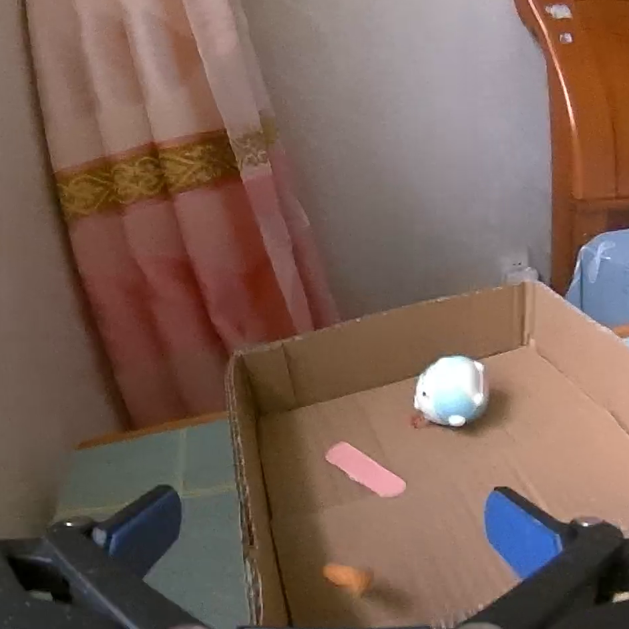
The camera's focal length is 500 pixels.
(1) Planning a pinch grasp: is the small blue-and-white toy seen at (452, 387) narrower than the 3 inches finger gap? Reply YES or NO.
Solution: YES.
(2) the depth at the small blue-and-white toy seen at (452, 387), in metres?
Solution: 0.318 metres.
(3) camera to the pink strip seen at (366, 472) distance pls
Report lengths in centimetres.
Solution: 31.6 centimetres.
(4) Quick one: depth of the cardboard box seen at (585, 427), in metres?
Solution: 0.317 metres.
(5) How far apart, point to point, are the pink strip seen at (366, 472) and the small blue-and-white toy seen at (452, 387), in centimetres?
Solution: 7.8 centimetres.
